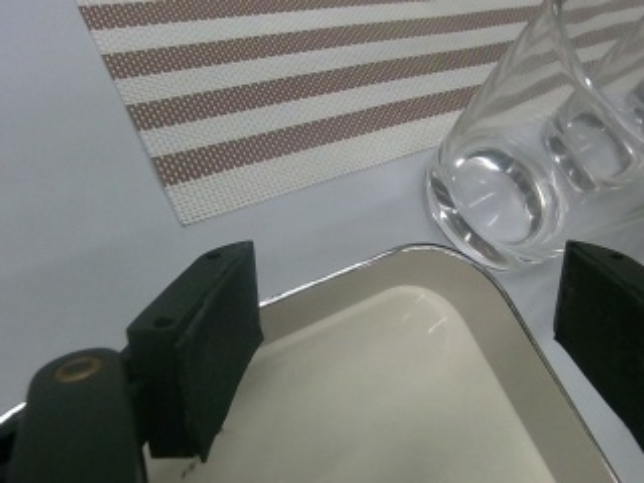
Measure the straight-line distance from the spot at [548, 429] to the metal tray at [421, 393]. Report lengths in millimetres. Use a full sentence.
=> The metal tray at [421, 393] lies at a distance from the spot at [548, 429] of about 42 millimetres.
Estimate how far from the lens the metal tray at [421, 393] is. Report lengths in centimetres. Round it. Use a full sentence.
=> In camera coordinates, the metal tray at [421, 393] has a depth of 14 centimetres.
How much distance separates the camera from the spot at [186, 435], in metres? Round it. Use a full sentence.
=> The spot at [186, 435] sits 0.07 metres from the camera.
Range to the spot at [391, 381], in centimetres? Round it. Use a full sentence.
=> The distance between the lens and the spot at [391, 381] is 14 centimetres.
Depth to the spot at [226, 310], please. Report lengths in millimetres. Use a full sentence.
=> The range from the camera to the spot at [226, 310] is 81 millimetres.
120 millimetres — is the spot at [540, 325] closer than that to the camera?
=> nope
